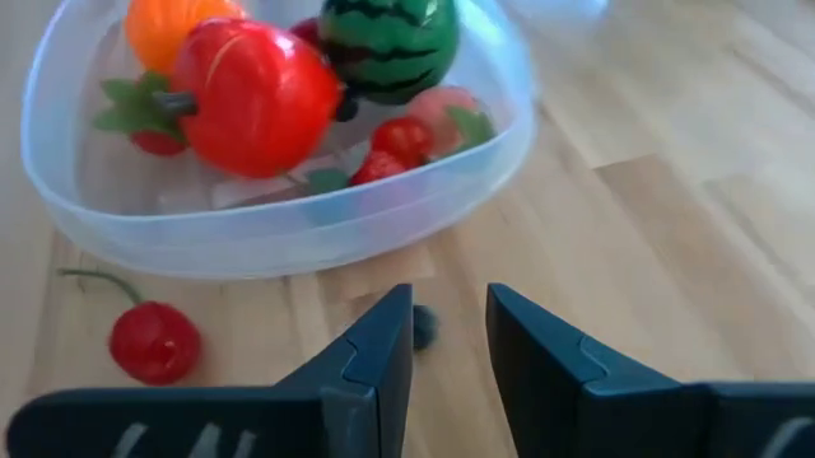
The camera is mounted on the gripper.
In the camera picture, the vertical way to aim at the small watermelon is up.
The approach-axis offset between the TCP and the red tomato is 4.8cm.
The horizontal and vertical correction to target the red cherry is 8.7cm left and 1.8cm down.
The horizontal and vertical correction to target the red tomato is 6.2cm left and 5.0cm up.
